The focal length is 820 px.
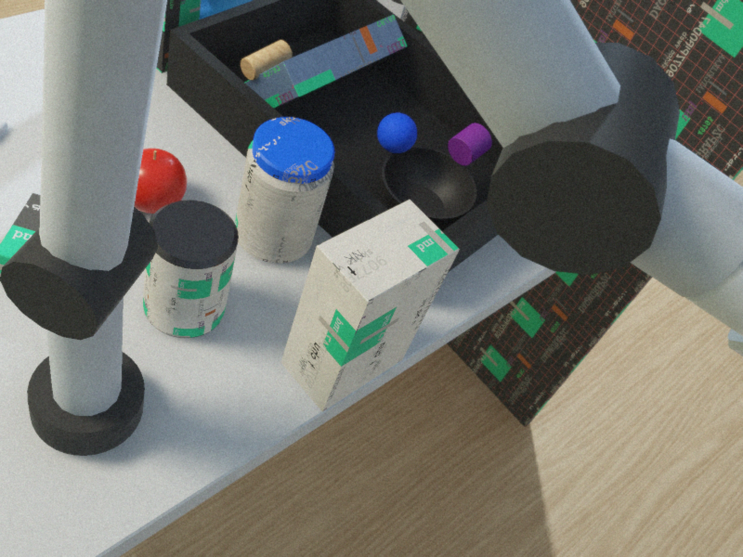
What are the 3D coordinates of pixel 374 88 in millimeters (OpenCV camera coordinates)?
(4, -236, 1018)

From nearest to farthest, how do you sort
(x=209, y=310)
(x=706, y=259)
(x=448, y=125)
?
(x=706, y=259)
(x=209, y=310)
(x=448, y=125)

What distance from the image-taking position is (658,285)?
227.8 centimetres

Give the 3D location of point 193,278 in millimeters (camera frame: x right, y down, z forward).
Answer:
(-144, 0, 666)

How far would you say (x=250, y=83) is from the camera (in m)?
0.917

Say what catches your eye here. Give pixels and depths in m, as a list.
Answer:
- bowl (429,184): 0.926 m
- box (328,62): 0.898 m

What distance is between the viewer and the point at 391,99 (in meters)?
1.013

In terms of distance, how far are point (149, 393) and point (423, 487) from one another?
3.685ft

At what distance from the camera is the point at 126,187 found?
0.451 metres

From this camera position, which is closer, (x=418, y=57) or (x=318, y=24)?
(x=418, y=57)

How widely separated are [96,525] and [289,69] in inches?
19.33

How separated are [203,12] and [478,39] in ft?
2.652

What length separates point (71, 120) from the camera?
397 millimetres

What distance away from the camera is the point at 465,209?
867mm

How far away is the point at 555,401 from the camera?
6.387 ft

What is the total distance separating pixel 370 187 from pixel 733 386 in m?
1.572

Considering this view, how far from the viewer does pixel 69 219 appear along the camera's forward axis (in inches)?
17.91

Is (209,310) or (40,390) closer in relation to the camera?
(40,390)
